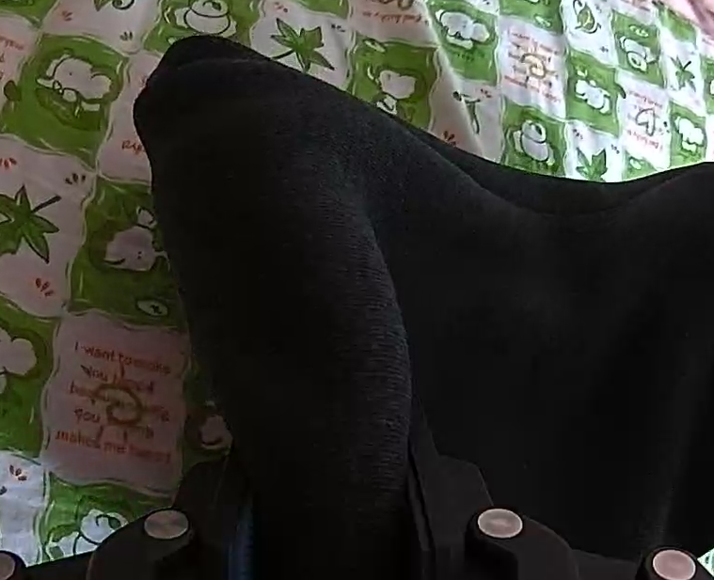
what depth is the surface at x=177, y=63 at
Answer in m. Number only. 0.124
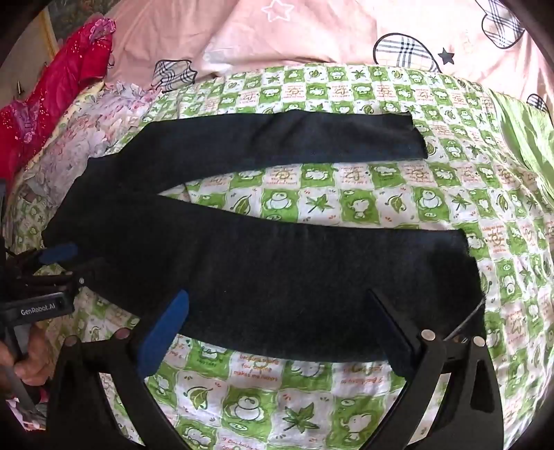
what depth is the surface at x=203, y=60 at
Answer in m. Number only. 0.363
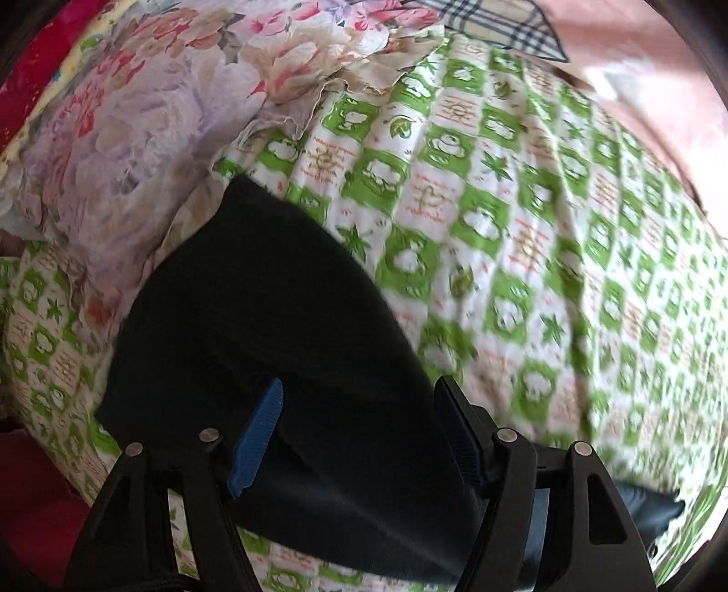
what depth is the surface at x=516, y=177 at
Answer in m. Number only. 0.180
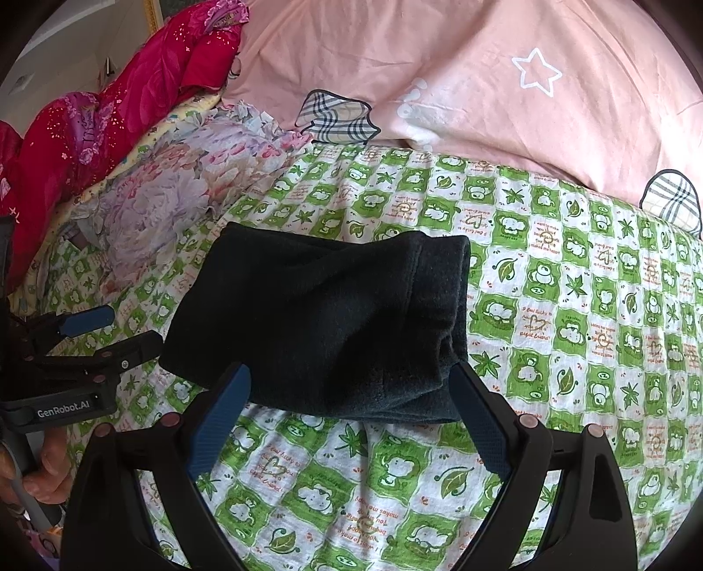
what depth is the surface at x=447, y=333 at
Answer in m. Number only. 0.139
